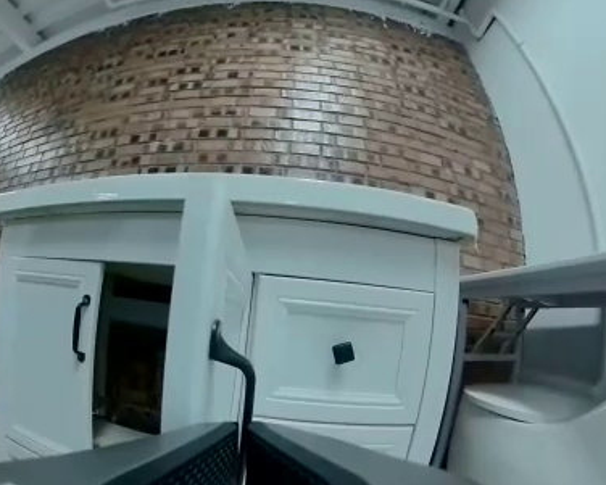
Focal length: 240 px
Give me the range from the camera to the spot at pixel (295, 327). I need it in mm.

347

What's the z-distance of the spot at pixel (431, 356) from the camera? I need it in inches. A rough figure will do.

14

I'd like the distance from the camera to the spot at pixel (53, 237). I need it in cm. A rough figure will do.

34

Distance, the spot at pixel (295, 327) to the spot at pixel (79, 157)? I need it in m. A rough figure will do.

1.30

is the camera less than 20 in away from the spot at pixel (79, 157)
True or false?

false

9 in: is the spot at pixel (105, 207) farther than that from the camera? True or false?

true

